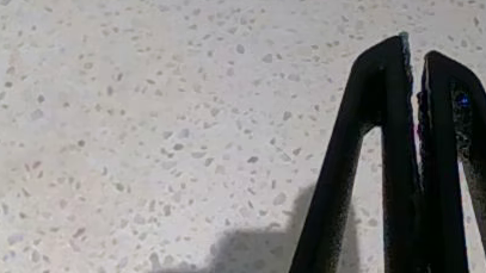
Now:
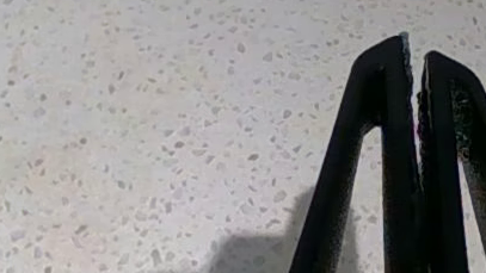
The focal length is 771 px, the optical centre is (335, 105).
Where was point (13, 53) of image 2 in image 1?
[11, 54]
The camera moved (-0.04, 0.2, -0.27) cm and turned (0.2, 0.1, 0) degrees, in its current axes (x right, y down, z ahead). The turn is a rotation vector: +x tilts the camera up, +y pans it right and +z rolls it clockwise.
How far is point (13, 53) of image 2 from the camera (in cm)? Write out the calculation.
Match in image 1: (11, 54)
Lens distortion: small
Corrected for the turn = (11, 54) rotated by (-0.2, -0.1, 0) degrees = (9, 57)
Parallax in x = 9 - 13 = -4 px, too small to triangulate
Estimated depth ≈ 32.0 cm
